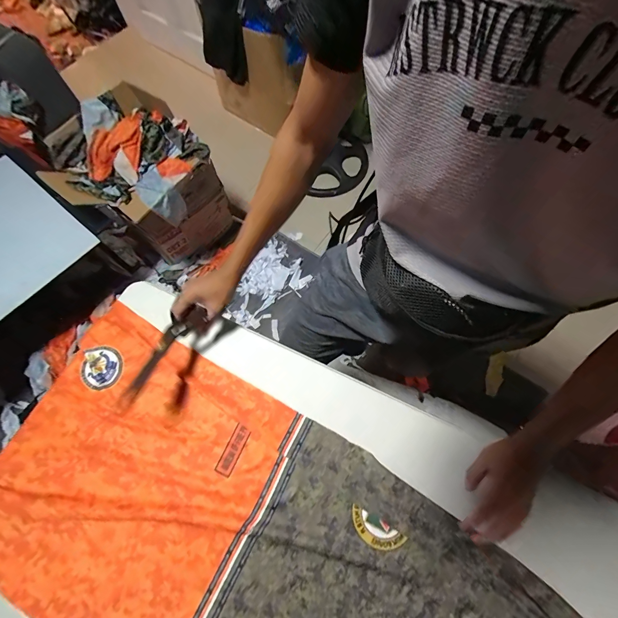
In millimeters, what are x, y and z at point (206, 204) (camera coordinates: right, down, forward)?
(-444, -453, 1341)

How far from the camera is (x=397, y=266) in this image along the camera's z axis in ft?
1.26

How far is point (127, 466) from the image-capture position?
0.51 meters

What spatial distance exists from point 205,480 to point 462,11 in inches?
24.05

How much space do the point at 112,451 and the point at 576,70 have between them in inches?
27.15

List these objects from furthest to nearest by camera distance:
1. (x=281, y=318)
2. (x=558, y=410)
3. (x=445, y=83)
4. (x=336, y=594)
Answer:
(x=281, y=318), (x=336, y=594), (x=558, y=410), (x=445, y=83)

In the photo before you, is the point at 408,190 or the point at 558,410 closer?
the point at 408,190

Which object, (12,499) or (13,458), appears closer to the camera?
(12,499)

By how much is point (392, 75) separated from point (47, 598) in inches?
30.18

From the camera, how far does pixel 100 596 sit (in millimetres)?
450

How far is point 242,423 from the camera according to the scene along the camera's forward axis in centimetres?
53.8

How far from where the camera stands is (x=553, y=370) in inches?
47.94

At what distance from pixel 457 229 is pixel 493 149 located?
0.09m

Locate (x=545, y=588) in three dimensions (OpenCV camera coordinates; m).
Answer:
(0.339, 0.401, 0.443)

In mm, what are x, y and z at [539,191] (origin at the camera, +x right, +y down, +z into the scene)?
(162, -82, 217)

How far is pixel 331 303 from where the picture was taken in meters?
0.55

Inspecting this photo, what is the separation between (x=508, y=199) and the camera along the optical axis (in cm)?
23.7

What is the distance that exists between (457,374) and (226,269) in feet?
3.98

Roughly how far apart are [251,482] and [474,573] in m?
0.36

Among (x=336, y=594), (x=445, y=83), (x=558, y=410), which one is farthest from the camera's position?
(x=336, y=594)

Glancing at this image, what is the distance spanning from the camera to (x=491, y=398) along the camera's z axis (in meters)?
1.28

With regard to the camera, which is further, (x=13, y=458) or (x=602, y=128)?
(x=13, y=458)

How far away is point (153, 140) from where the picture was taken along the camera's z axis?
1010 millimetres
